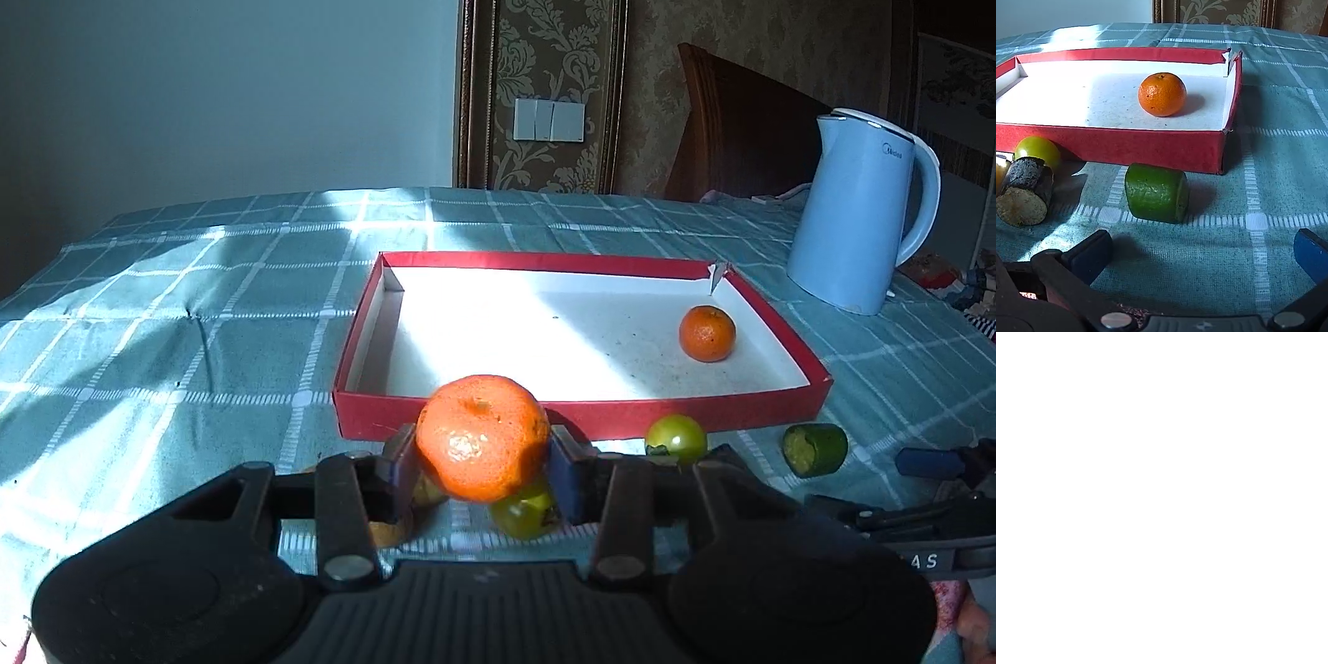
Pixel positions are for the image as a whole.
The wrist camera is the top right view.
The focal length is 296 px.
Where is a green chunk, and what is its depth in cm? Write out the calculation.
Pixel: (1157, 193)
Edge pixels: (1152, 220), (1160, 166)
Size in the image = √((1160 − 1152)² + (220 − 166)²) = 55 px
Physical size ≈ 3.1 cm
Depth = focal length × physical size ÷ size in the image = 296 × 3.1 ÷ 55 = 16.7 cm
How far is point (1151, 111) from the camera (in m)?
0.260
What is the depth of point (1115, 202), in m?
0.183
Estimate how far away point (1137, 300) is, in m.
0.131
